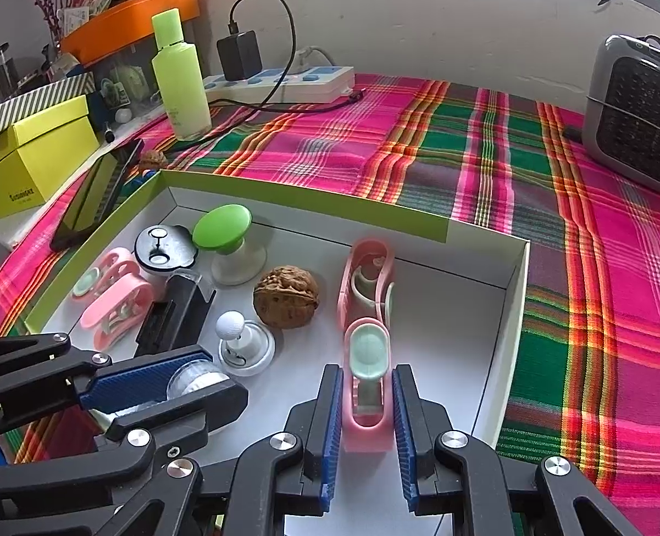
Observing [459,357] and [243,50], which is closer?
[459,357]

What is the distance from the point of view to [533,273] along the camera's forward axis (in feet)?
0.525

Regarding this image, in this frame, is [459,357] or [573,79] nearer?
[459,357]

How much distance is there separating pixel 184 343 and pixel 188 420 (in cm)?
5.5

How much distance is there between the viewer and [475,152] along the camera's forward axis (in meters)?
0.248

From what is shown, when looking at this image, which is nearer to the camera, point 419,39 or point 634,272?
point 634,272

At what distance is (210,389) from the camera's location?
10.8 centimetres

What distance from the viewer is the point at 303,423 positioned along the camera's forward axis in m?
0.088

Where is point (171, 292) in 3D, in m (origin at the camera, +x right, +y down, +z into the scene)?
(-0.078, 0.011, 0.154)

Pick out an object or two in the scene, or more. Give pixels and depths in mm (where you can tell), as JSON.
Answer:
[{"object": "yellow box", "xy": [31, 163]}, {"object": "grey heater", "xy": [648, 112]}, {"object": "green bottle", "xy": [181, 76], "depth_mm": 288}]

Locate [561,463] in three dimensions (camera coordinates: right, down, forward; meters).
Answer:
(0.054, 0.046, 0.056)

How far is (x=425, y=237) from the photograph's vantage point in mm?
155

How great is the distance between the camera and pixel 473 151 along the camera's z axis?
0.818 ft

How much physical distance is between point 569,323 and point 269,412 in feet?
0.492

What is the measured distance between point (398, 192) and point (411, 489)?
18.7 centimetres

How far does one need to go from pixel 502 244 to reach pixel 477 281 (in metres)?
0.029

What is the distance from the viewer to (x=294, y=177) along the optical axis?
24.5 cm

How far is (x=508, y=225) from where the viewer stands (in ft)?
0.613
